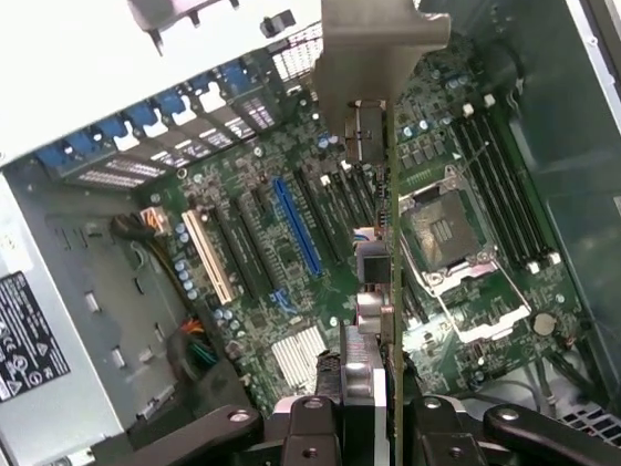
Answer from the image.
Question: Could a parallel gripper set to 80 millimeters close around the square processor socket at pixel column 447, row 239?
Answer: yes

